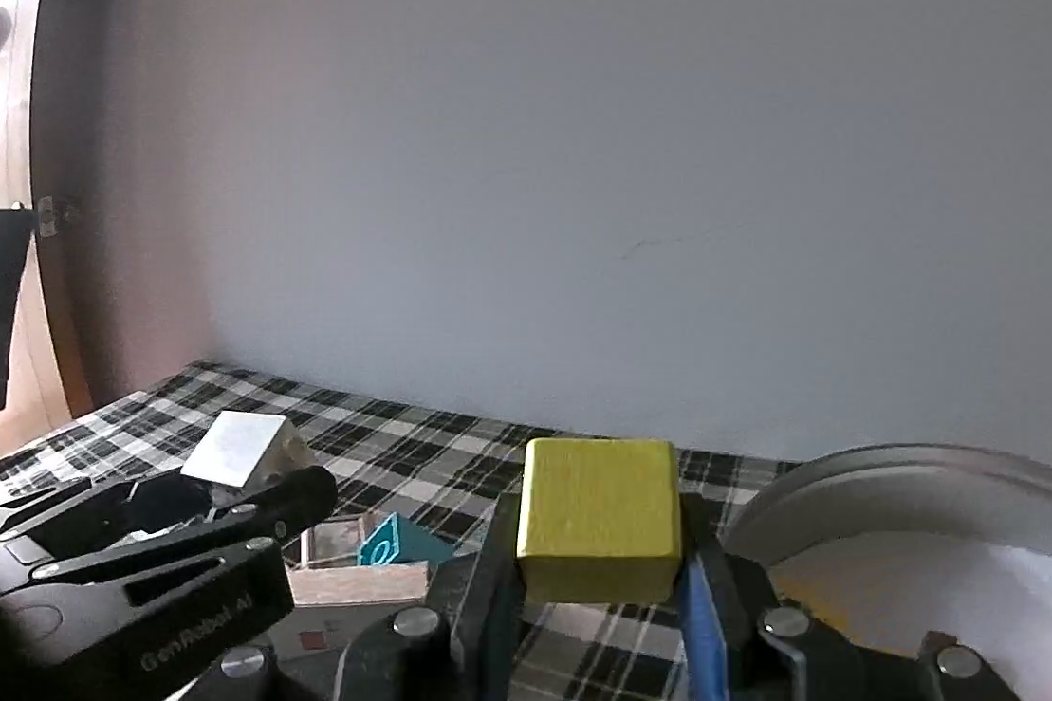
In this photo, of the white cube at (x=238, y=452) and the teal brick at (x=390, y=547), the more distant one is the teal brick.
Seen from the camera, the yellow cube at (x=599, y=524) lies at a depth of 4 inches.
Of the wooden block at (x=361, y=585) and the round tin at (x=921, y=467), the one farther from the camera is the round tin.
